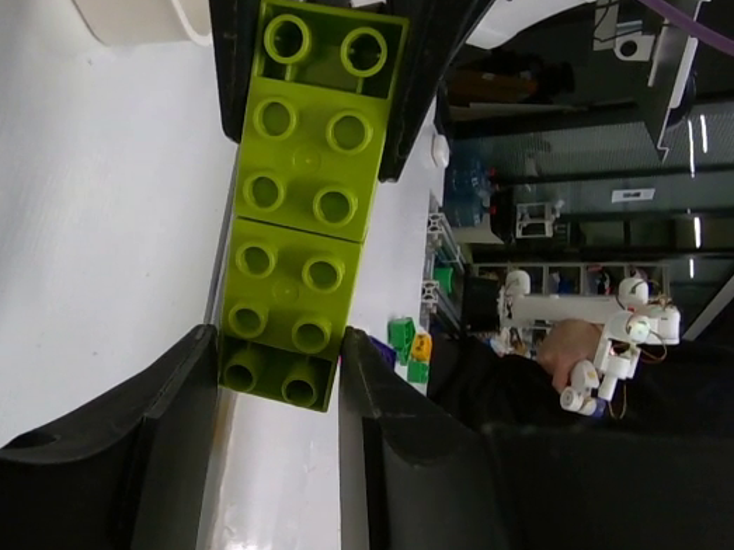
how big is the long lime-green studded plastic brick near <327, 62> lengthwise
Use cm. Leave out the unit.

4.7

